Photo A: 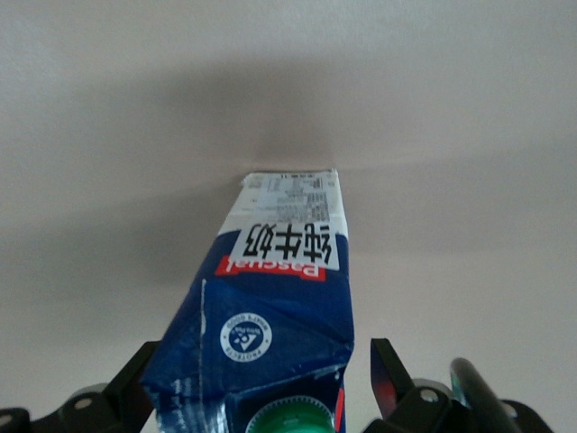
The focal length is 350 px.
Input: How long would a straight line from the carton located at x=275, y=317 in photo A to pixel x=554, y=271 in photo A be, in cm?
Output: 32.0cm
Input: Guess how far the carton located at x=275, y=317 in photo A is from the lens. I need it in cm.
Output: 12.8cm
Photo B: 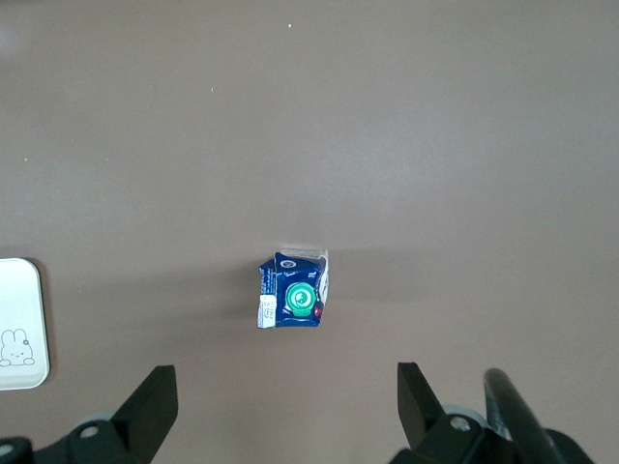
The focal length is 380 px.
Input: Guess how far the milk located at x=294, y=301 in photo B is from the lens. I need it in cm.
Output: 40.6cm
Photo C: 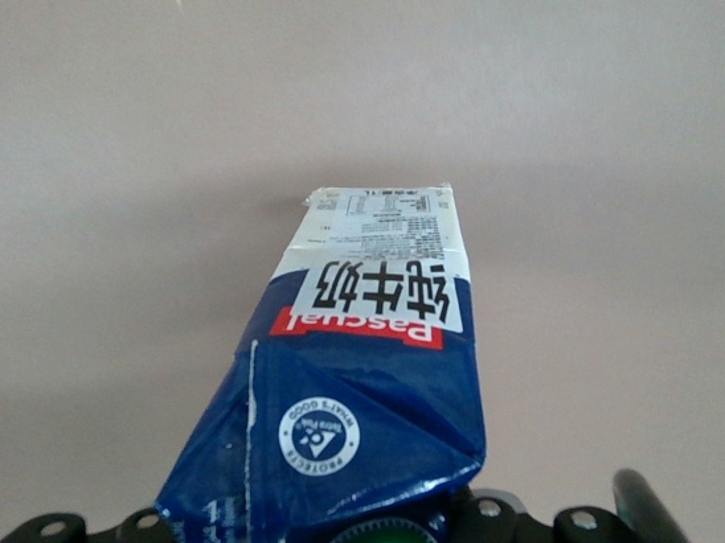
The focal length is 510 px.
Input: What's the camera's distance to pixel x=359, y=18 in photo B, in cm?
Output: 58.0cm
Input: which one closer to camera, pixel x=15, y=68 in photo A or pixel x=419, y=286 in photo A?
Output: pixel x=15, y=68 in photo A
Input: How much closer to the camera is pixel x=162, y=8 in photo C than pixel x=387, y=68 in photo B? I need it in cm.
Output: 21.4cm
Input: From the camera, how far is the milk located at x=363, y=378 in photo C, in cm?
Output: 12.9cm
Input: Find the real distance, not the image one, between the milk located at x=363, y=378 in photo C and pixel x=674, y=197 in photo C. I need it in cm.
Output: 35.4cm
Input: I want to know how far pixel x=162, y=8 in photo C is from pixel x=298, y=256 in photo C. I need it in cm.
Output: 27.5cm
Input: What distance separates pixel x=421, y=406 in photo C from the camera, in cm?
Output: 12.3cm
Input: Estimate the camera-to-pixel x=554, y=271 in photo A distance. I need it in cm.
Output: 32.3cm
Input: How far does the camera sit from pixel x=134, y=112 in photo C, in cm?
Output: 39.0cm
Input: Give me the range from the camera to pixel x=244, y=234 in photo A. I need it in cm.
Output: 18.1cm
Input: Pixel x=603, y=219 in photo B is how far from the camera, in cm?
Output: 59.2cm
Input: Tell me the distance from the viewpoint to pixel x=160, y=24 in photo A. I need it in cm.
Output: 23.9cm
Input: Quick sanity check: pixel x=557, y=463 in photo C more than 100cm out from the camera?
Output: no
